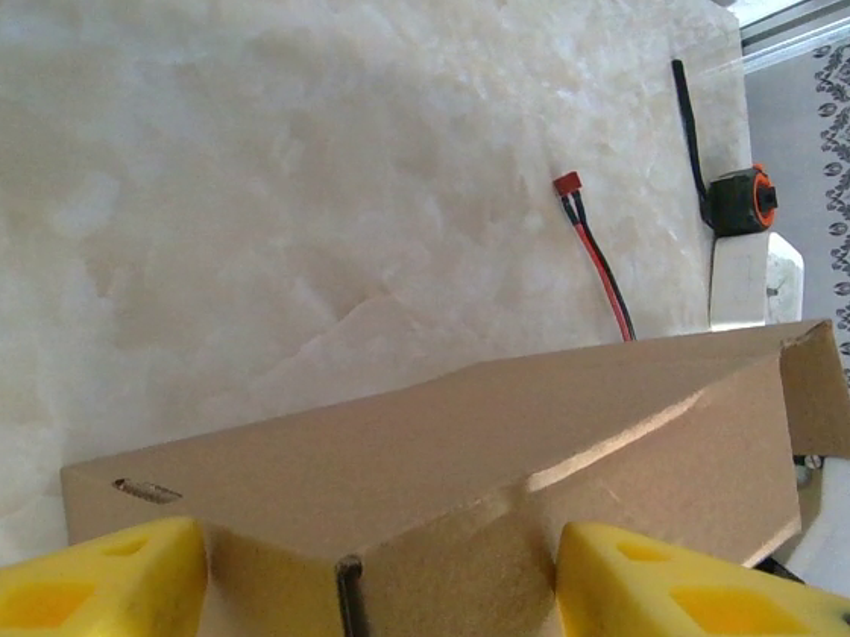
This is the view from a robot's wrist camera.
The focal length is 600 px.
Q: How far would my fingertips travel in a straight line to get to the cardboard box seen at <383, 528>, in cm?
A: 1.7 centimetres
